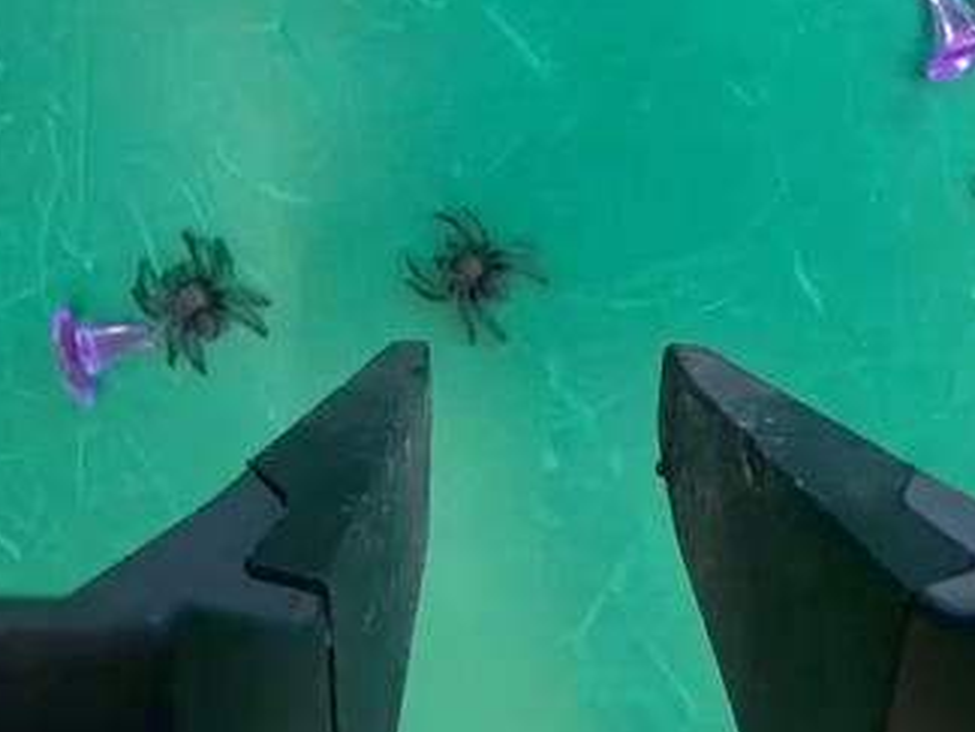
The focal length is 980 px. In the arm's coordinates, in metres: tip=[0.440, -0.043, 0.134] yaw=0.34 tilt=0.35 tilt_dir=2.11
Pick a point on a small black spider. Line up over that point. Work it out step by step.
Small black spider: at (191, 296)
Where the gripper would land: (557, 301)
Error right in the picture ≈ -0.090 m
Error up in the picture ≈ 0.001 m
Picture right, in the arm's axes = (cos(yaw), sin(yaw)) = (cos(0.34), sin(0.34)) = (0.943, 0.333)
Picture up, in the arm's axes = (-sin(yaw), cos(yaw)) = (-0.333, 0.943)
Move = error right × picture right + error up × picture up = -0.090 × (0.943, 0.333) + 0.001 × (-0.333, 0.943) = (-0.085, -0.029) m
Target = tip + move = (0.440, -0.043) + (-0.085, -0.029) = (0.355, -0.072) m
Length of the move = √((-0.085)² + (-0.029)²) = 0.090 m
Lined up already (within 0.02 m)? 0.090 ≥ 0.02, so no
